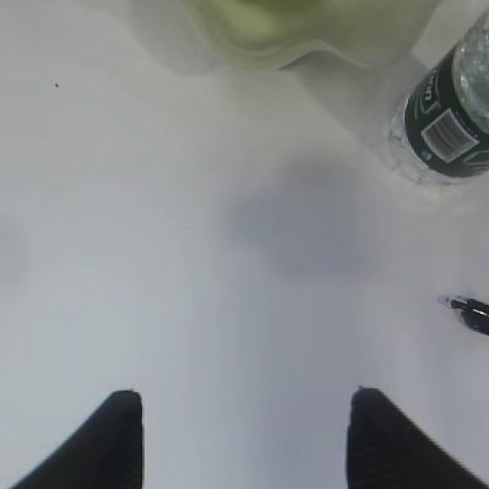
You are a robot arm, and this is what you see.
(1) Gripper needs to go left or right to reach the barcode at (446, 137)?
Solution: right
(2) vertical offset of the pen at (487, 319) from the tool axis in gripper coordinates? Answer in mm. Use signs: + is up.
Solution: -71
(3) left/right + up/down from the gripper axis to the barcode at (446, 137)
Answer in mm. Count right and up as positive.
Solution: (98, 29)
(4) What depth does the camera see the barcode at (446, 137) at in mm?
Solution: 293
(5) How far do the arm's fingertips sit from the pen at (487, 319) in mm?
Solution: 256
